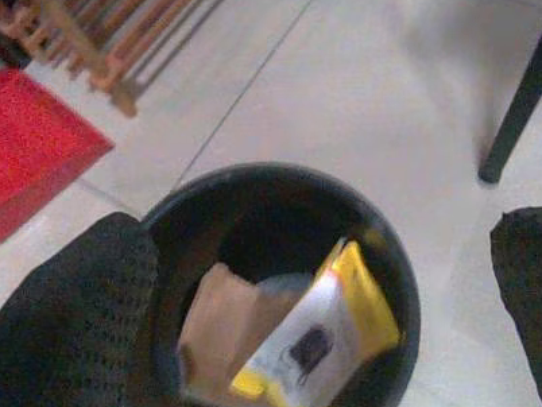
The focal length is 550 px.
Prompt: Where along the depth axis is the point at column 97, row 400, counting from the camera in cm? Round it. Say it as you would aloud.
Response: eight centimetres

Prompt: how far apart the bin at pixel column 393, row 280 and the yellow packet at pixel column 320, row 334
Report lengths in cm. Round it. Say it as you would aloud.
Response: twelve centimetres

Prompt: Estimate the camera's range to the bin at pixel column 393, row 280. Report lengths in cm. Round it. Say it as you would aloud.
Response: forty-five centimetres

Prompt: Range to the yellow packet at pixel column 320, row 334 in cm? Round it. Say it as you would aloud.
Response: fifty-three centimetres

